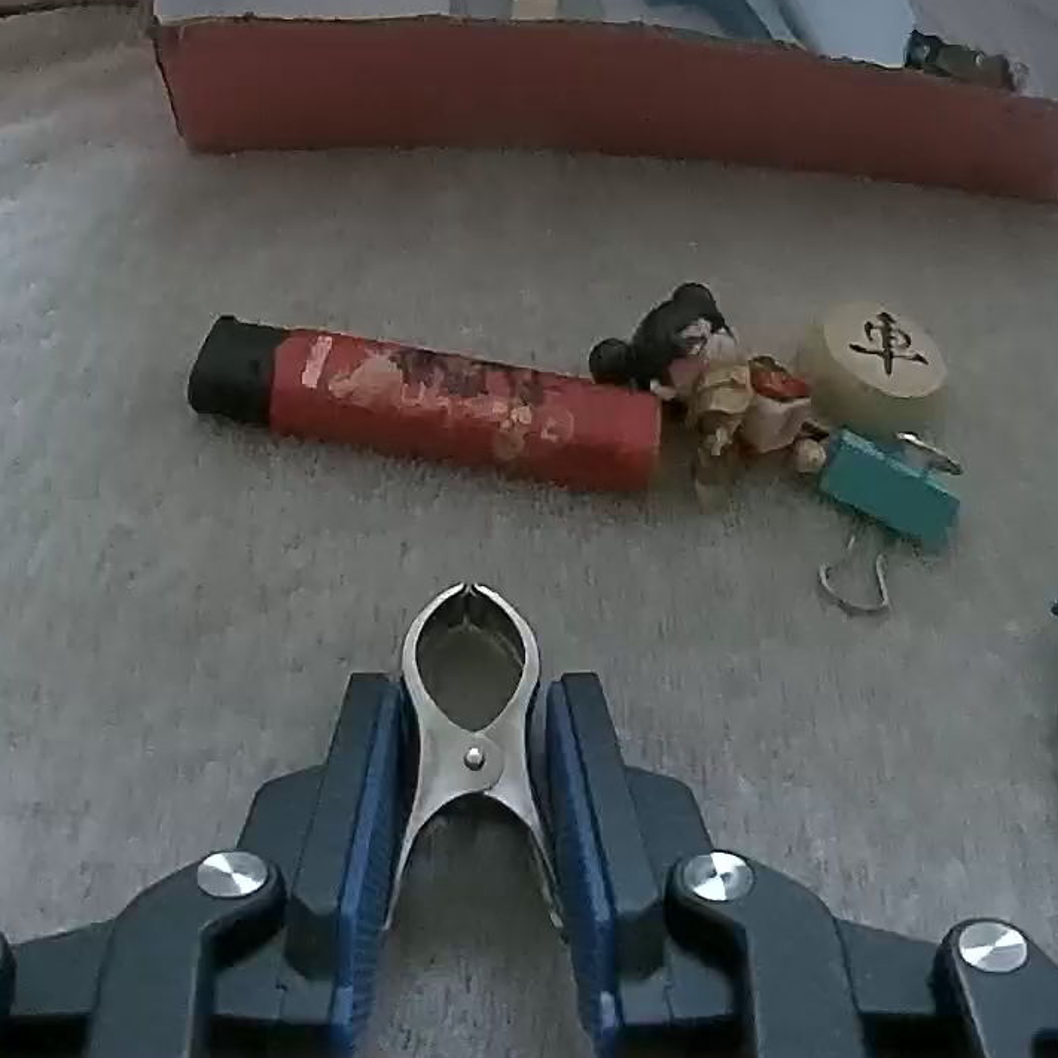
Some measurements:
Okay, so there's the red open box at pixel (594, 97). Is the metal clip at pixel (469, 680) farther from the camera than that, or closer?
closer
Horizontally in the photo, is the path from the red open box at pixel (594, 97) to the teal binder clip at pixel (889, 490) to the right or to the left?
right
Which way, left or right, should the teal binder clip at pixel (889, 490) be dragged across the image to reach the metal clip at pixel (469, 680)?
left
